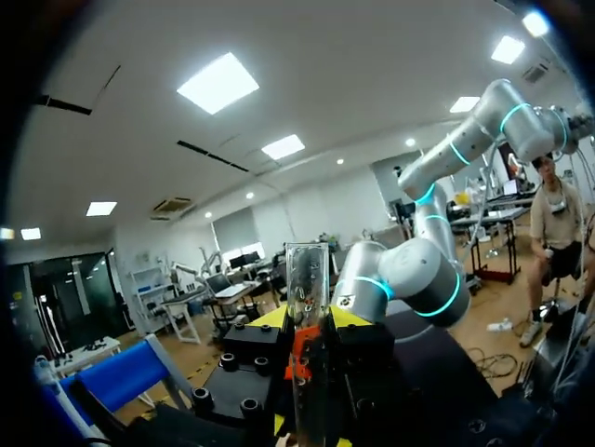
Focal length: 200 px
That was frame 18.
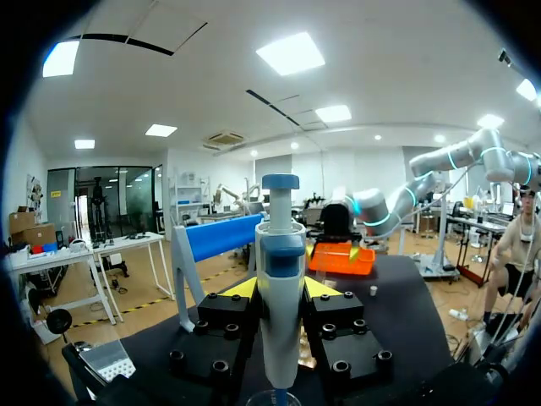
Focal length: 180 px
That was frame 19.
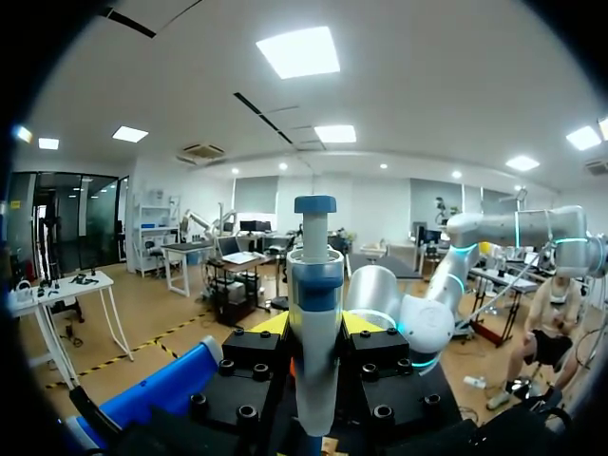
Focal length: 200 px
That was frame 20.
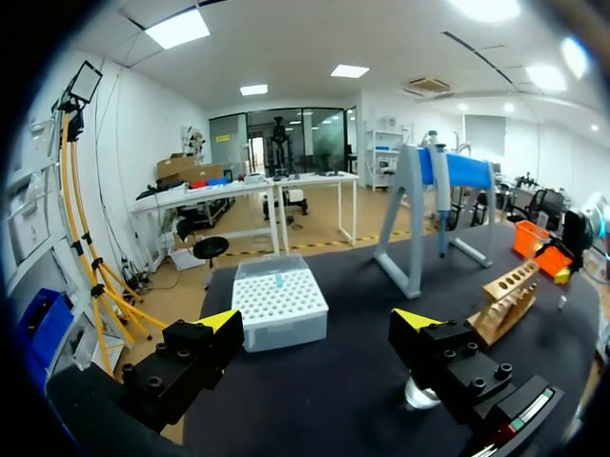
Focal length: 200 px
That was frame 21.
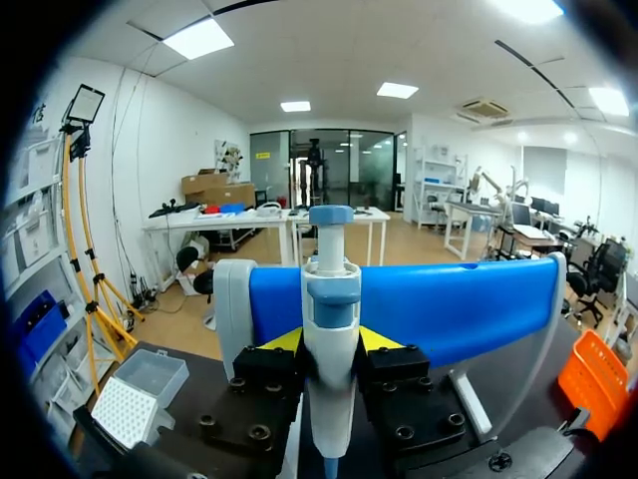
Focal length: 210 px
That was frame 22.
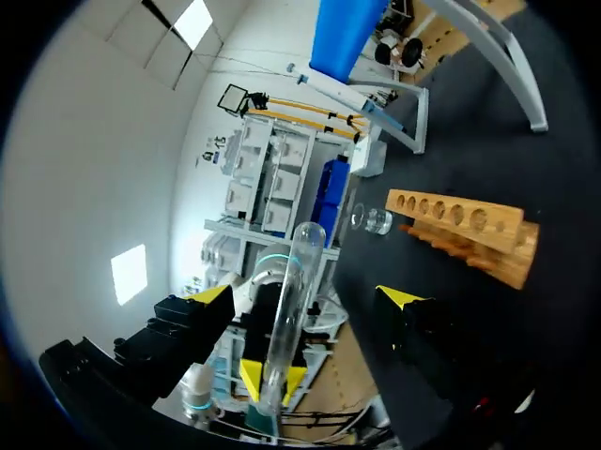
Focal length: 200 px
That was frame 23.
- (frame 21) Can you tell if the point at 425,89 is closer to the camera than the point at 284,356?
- No
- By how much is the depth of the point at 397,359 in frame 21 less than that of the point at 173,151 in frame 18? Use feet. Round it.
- 6 feet
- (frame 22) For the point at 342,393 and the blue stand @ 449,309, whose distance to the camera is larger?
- The blue stand @ 449,309
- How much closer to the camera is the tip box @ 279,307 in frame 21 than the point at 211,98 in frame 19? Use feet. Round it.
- 7 feet
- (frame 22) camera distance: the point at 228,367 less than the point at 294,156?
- Yes
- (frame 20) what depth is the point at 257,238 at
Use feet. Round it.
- Approx. 18 feet
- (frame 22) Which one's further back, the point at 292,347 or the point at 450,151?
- The point at 450,151
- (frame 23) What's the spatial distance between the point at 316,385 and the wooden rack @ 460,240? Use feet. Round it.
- Approx. 11 feet
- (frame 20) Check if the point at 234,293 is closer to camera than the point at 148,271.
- Yes
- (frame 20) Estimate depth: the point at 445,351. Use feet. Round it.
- Approx. 5 feet
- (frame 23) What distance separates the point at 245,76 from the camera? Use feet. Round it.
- Approx. 7 feet
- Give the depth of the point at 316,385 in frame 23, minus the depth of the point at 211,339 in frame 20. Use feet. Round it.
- 6 feet
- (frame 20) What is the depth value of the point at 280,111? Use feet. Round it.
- Approx. 7 feet
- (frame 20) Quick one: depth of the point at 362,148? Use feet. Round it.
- Approx. 12 feet
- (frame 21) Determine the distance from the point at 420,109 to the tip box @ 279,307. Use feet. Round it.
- Approx. 20 feet
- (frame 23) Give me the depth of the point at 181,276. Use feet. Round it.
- Approx. 8 feet
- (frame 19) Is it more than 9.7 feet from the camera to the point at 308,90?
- No
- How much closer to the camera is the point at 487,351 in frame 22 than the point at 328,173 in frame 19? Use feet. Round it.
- 18 feet
